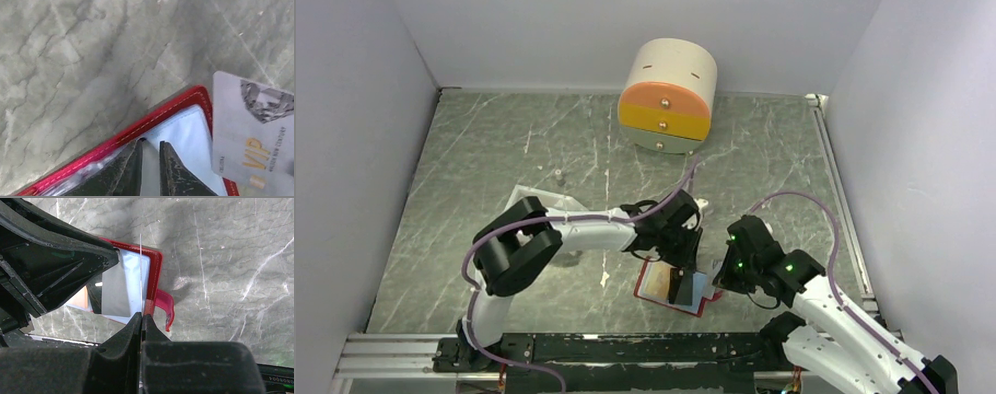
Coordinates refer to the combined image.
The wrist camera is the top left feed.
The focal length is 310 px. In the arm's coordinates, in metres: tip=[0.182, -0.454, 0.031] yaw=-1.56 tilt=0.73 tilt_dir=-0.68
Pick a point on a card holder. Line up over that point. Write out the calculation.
Card holder: at (148, 122)
Where the gripper would land: (149, 137)
Error right in the image ≈ 0.001 m
Error up in the image ≈ 0.008 m
Image right, in the arm's axes = (cos(yaw), sin(yaw)) = (cos(-1.56), sin(-1.56)) = (0.011, -1.000)
Image up, in the arm's axes = (-sin(yaw), cos(yaw)) = (1.000, 0.011)
Move = error right * image right + error up * image up = 0.001 * (0.011, -1.000) + 0.008 * (1.000, 0.011) = (0.008, -0.001) m
Goal = tip + move = (0.182, -0.454) + (0.008, -0.001) = (0.190, -0.455) m
Length of the move = sqrt(0.008^2 + (-0.001)^2) = 0.008 m
Lined up before the move (within 0.02 m)? 0.008 < 0.02, so yes
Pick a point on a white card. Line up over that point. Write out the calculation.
White card: at (273, 134)
Where the gripper would land: (149, 137)
Error right in the image ≈ 0.040 m
Error up in the image ≈ 0.011 m
Image right, in the arm's axes = (cos(yaw), sin(yaw)) = (cos(-1.56), sin(-1.56)) = (0.011, -1.000)
Image up, in the arm's axes = (-sin(yaw), cos(yaw)) = (1.000, 0.011)
Move = error right * image right + error up * image up = 0.040 * (0.011, -1.000) + 0.011 * (1.000, 0.011) = (0.011, -0.040) m
Goal = tip + move = (0.182, -0.454) + (0.011, -0.040) = (0.193, -0.494) m
Length of the move = sqrt(0.011^2 + (-0.040)^2) = 0.041 m
Lined up before the move (within 0.02 m)? 0.041 >= 0.02, so no
